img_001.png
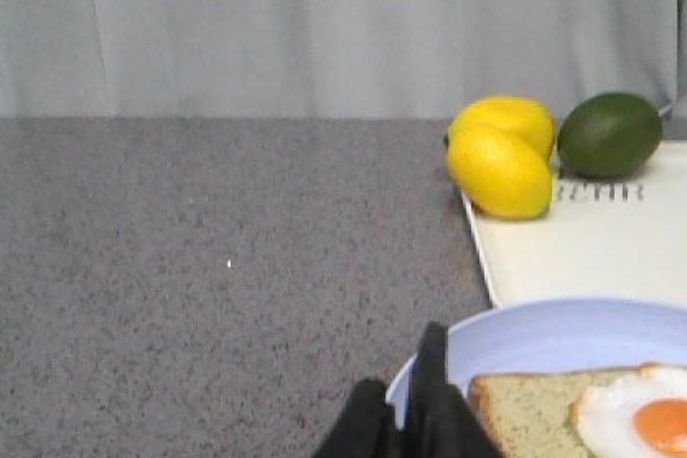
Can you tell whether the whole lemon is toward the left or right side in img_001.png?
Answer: Right
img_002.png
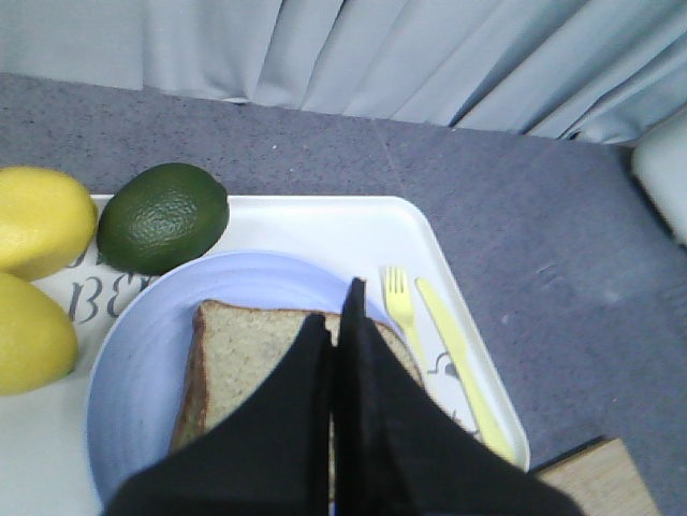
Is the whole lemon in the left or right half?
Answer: Left
